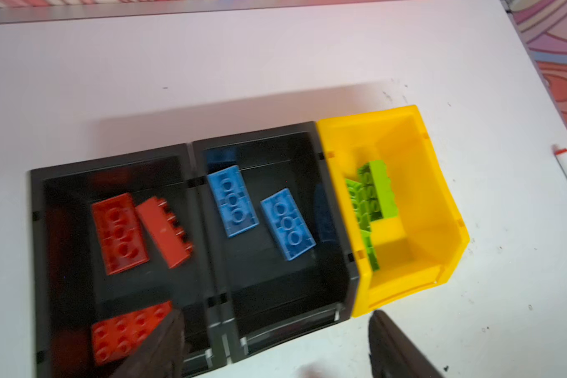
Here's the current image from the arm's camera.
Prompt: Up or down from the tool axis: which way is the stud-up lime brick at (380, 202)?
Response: Down.

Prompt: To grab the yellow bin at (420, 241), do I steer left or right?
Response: Right.

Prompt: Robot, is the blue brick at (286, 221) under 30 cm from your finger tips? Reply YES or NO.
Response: YES.

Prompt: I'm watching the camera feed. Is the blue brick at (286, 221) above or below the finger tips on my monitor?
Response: Above.

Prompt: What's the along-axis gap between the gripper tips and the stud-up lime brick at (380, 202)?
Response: 20.2 cm.

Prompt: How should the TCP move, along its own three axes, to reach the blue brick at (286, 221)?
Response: Right by 1.5 cm / down by 9.5 cm / forward by 18.7 cm.

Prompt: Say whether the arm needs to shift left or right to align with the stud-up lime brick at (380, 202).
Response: Right.

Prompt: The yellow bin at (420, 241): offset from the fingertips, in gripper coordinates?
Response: Right by 17.0 cm / down by 12.6 cm / forward by 19.2 cm.

